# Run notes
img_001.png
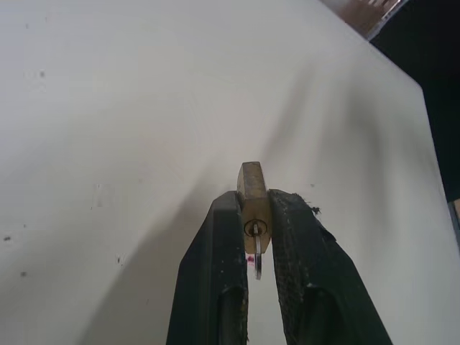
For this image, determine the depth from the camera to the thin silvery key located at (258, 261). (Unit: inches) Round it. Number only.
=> 4
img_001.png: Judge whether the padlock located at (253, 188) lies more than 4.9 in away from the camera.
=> No.
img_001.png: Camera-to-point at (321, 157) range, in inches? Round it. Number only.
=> 9
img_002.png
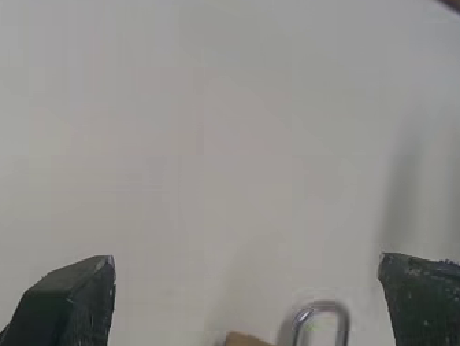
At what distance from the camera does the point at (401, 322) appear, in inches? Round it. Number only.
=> 4
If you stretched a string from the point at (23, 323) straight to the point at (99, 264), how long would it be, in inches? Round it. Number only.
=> 1
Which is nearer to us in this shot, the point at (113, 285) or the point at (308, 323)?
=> point at (113, 285)
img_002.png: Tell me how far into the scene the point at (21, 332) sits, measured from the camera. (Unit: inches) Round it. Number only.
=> 3
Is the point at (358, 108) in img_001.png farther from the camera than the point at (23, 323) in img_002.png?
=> Yes.
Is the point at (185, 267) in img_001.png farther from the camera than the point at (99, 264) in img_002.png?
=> No.
